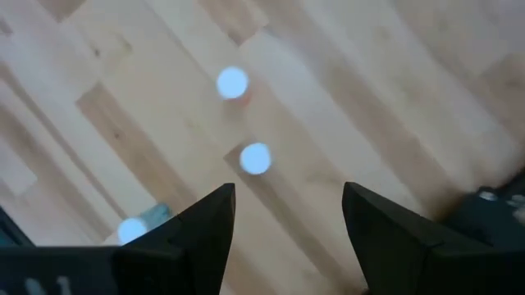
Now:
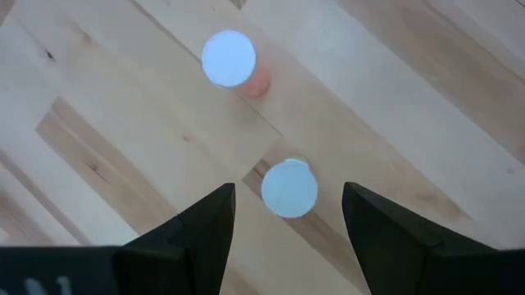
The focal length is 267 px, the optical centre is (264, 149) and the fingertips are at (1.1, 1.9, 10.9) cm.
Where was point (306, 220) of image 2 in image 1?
[259, 181]
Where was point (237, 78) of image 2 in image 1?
[235, 95]
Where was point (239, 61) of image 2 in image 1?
[237, 87]
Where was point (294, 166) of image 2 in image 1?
[259, 145]
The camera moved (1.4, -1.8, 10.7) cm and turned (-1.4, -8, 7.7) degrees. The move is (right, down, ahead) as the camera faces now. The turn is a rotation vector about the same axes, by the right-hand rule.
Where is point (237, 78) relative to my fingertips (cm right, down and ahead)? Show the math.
Same point in image 1: (235, 95)
Lens distortion: small
With the camera's turn undone = (235, 95) rotated by (1.4, 8, -7.7) degrees = (265, 90)
Shift in x = 265 − 237 = 28 px
Pixels from centre = 265 − 264 = 1 px
Depth = (focal length × move right − pixels from centre × move ahead) / shift = (267 × 1.4 − 1 × 10.7) / 28 = (373.8 − 10.7) / 28 = 363.1 / 28 = 13.0 cm
Right of the camera = (x − centre x) × depth / focal length = (237 − 264) × 13.0 / 267 = -1.3 cm
Down from the camera = (y − centre y) × depth / focal length = (78 − 149) × 13.0 / 267 = -3.5 cm
From the fingertips = (right, down, depth) − fingertips = (-1.3, -3.5, 13.0) − (1.1, 1.9, 10.9) = (-2.4, -5.4, 2.1) cm
Between the fingers? no
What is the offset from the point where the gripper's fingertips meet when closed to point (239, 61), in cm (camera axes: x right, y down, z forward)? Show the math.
Same point in image 1: (237, 87)
Lens distortion: small
With the camera's turn undone = (237, 87) rotated by (1.4, 8, -7.7) degrees = (266, 82)
Shift in x = 266 − 239 = 27 px
Pixels from centre = 266 − 264 = 2 px
Depth = (focal length × move right − pixels from centre × move ahead) / shift = (267 × 1.4 − 2 × 10.7) / 27 = (373.8 − 21.4) / 27 = 352.4 / 27 = 13.1 cm
Right of the camera = (x − centre x) × depth / focal length = (239 − 264) × 13.1 / 267 = -1.2 cm
Down from the camera = (y − centre y) × depth / focal length = (61 − 149) × 13.1 / 267 = -4.3 cm
From the fingertips = (right, down, depth) − fingertips = (-1.2, -4.3, 13.1) − (1.1, 1.9, 10.9) = (-2.3, -6.2, 2.2) cm
Between the fingers? no
